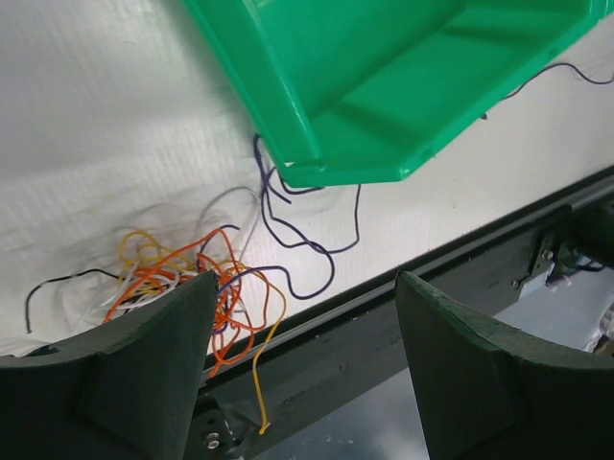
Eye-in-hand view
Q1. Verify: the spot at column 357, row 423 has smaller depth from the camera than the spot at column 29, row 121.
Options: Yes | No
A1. No

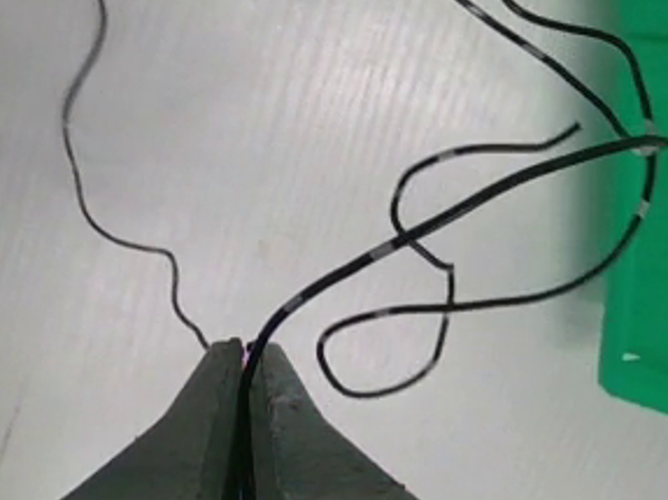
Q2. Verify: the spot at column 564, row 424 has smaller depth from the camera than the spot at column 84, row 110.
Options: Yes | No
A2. No

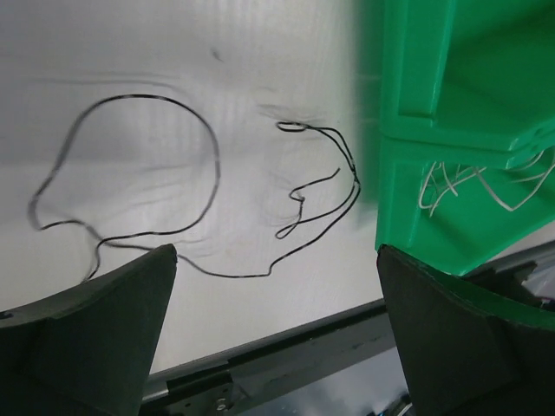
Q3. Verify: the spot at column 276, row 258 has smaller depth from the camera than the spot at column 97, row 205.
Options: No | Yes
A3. No

